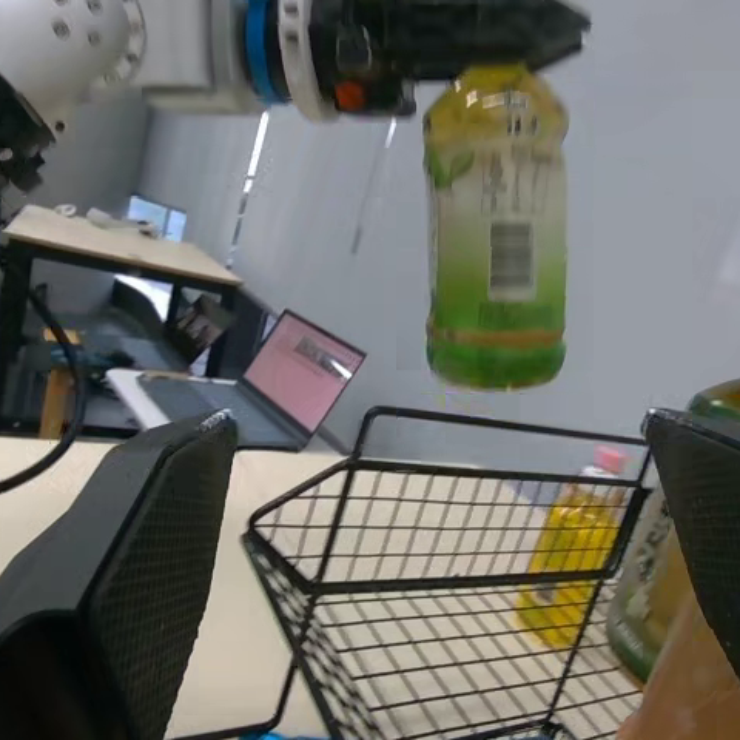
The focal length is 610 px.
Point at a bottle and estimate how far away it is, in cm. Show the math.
Pixel: (497, 127)
Endpoints: (496, 67), (496, 389)
Apparent span = 389 - 67 = 322 px
Actual span ≈ 12.5 cm
Depth = focal length × actual span / apparent span = 610 × 12.5 / 322 = 23.7 cm
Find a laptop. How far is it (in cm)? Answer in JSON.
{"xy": [284, 409], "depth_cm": 116.9}
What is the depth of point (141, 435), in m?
0.082
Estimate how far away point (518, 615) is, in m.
0.506
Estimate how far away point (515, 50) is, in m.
0.232
